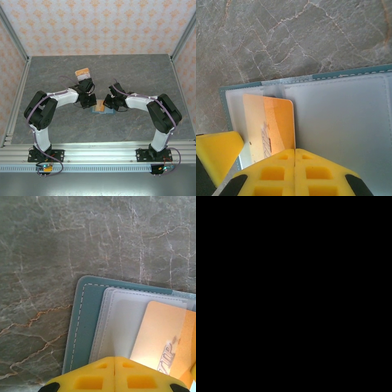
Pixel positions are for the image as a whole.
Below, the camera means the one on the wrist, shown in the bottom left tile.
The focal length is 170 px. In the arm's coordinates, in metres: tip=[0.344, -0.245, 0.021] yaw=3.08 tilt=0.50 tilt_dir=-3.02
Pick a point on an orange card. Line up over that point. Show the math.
Orange card: pixel (173, 335)
Spot straight below the gripper: (106, 355)
Gap right in the image: about 0.040 m
Gap up in the image: about 0.007 m
Image right, in the arm's axes = (cos(yaw), sin(yaw)) = (cos(3.08), sin(3.08)) = (-0.998, 0.062)
Image up, in the arm's axes = (-sin(yaw), cos(yaw)) = (-0.062, -0.998)
Move = gap right * image right + gap up * image up = 0.040 * (-0.998, 0.062) + 0.007 * (-0.062, -0.998) = (-0.040, -0.005) m
New position = tip + move = (0.344, -0.245) + (-0.040, -0.005) = (0.304, -0.250) m
Length of the move = sqrt((-0.040)^2 + (-0.005)^2) = 0.040 m
Lined up to begin with (within 0.02 m)? 0.040 >= 0.02, so no
